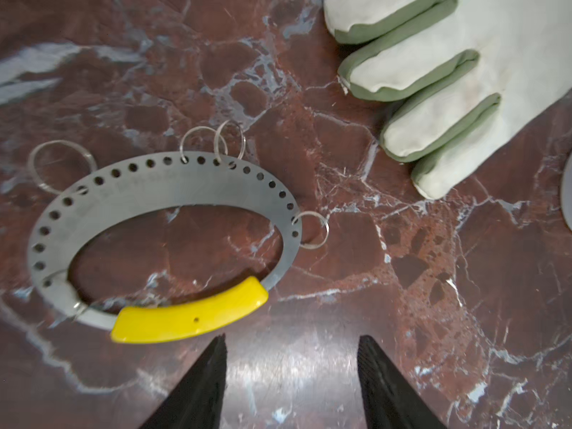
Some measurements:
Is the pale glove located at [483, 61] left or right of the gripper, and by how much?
right by 12.8 centimeters
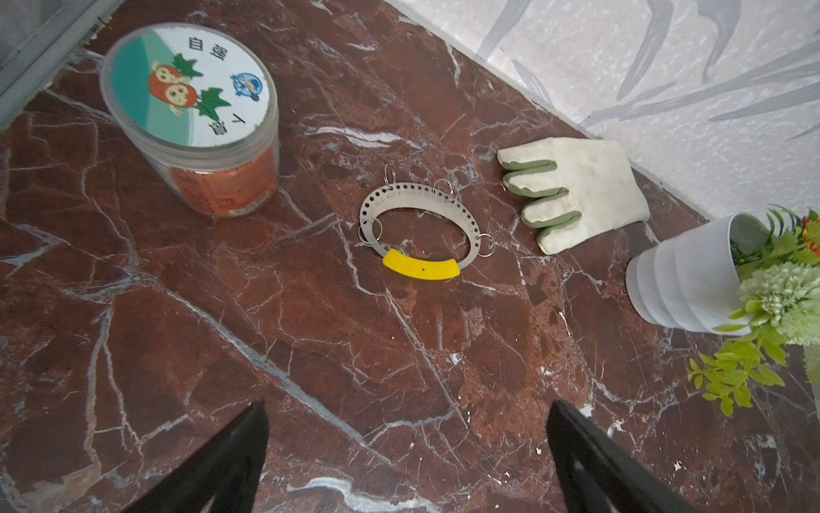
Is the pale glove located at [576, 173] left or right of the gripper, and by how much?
right by 23.4 centimeters
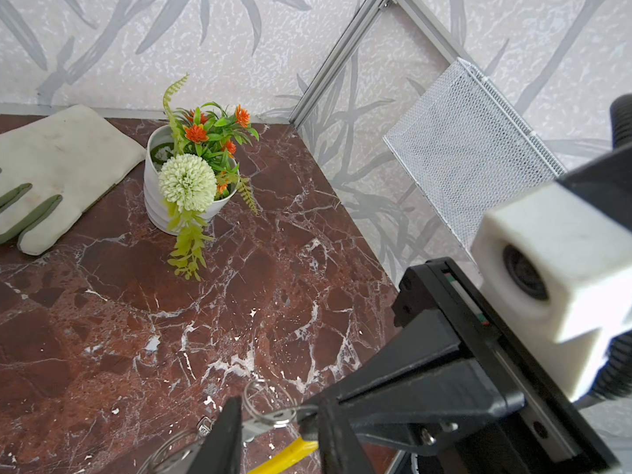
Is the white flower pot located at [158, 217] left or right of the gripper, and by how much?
left by 17.5 centimeters
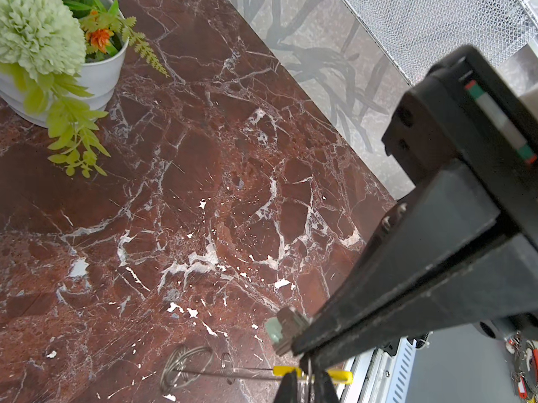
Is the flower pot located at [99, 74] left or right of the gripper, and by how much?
left by 20.2 centimeters
